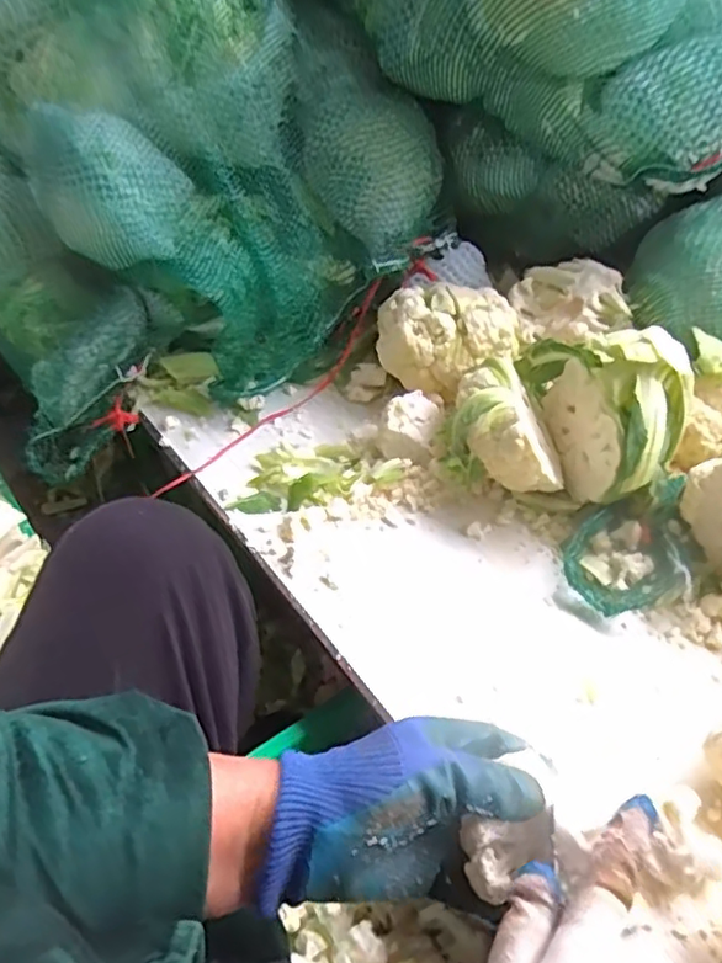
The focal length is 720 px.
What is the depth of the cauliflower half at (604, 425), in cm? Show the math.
Edges: (519, 375), (694, 375)
True size ≈ 16.4 cm
Apparent size = 694 − 519 = 175 px
Depth = focal length × true size ÷ apparent size = 720 × 16.4 ÷ 175 = 67.5 cm
